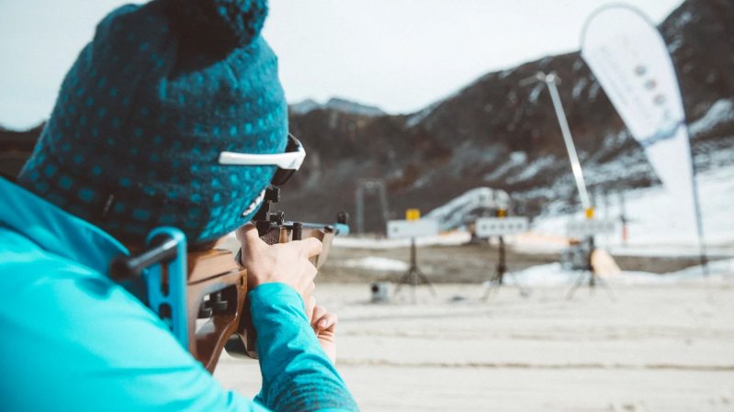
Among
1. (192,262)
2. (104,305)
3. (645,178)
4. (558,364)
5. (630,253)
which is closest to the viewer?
(104,305)

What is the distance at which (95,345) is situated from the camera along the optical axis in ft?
1.58

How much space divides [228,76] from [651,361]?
13.7ft

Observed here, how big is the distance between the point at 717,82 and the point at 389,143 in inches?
783

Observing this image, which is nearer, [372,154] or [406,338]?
[406,338]

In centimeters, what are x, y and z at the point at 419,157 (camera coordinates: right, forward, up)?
(358, 3747, 333)

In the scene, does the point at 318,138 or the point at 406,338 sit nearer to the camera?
the point at 406,338

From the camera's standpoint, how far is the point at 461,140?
3725cm

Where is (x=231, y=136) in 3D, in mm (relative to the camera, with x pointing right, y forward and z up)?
(-163, 658, 84)

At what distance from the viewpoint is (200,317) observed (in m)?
0.76

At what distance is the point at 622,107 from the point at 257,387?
835 centimetres

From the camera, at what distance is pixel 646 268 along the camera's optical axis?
1090 cm

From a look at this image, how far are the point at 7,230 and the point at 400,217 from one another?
99.6ft

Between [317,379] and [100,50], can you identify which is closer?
[100,50]

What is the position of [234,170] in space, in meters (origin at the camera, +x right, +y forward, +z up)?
(-0.17, 0.69, 0.04)

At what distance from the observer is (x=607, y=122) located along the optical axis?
31.0 m

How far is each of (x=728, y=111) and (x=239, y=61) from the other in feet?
106

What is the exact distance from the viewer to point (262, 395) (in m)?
0.85

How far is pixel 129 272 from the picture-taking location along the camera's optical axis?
49 cm

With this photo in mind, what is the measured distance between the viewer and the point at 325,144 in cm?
4009

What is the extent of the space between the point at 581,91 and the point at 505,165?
6487 millimetres

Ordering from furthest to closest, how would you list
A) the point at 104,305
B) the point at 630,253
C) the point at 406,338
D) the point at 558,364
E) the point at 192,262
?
the point at 630,253 > the point at 406,338 > the point at 558,364 > the point at 192,262 > the point at 104,305

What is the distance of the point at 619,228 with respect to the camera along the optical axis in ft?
54.1
